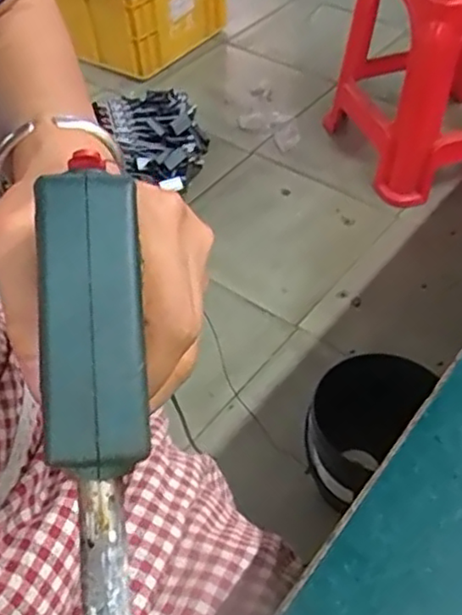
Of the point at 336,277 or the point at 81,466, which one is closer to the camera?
the point at 81,466

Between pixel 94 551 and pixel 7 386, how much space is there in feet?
0.595

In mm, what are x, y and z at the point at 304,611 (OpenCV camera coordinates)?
(27, 111, 233)

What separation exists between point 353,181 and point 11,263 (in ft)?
4.703

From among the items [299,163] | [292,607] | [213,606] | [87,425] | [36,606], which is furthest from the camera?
[299,163]

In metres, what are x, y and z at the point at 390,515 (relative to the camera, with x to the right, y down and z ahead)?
(0.063, 0.083, 0.255)

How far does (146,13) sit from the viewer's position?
1.740 m

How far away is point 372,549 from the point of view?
0.247 metres

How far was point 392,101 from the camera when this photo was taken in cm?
147.0

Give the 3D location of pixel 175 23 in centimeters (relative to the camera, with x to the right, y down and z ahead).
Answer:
(-15.7, -79.8, 186.6)

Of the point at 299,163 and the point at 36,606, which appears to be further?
the point at 299,163

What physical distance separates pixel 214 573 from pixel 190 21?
5.935ft

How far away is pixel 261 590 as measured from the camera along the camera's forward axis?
0.313 m

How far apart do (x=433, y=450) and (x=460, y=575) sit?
0.179 ft

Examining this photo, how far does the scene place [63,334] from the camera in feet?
0.555

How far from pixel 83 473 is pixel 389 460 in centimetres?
15.1

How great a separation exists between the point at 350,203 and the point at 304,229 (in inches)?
4.99

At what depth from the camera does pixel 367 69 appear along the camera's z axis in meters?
1.554

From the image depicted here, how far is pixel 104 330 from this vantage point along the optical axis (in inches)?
6.73

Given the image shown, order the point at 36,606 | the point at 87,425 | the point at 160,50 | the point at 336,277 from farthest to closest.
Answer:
the point at 160,50
the point at 336,277
the point at 36,606
the point at 87,425

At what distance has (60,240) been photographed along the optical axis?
173 mm

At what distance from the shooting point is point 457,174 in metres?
1.572

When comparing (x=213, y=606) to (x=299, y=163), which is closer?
(x=213, y=606)
